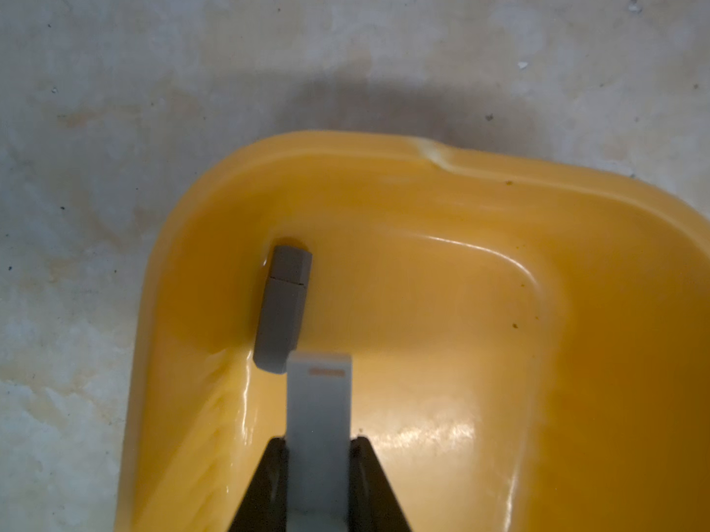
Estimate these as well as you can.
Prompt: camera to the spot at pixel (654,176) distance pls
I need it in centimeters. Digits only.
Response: 15.2

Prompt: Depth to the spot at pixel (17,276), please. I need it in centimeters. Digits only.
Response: 16.0

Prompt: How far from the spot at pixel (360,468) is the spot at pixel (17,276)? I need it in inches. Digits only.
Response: 8.0

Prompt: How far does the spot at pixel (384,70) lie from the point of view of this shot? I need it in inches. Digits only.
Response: 6.0

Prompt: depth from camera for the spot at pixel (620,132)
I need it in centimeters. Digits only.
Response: 15.1

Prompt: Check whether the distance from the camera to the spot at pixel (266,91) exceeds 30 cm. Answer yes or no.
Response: No.

